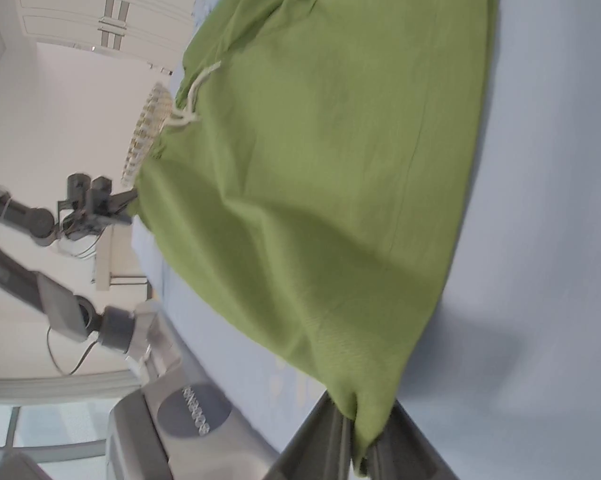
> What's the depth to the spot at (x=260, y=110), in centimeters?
Roughly 15.7 cm
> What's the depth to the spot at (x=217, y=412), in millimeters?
Roughly 196 mm
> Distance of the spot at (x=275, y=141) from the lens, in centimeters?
Roughly 14.2 cm
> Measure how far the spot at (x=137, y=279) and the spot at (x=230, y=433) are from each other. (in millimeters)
Roughly 3485 mm
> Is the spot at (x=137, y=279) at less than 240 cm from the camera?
Nope
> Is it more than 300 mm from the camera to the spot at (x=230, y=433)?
Nope
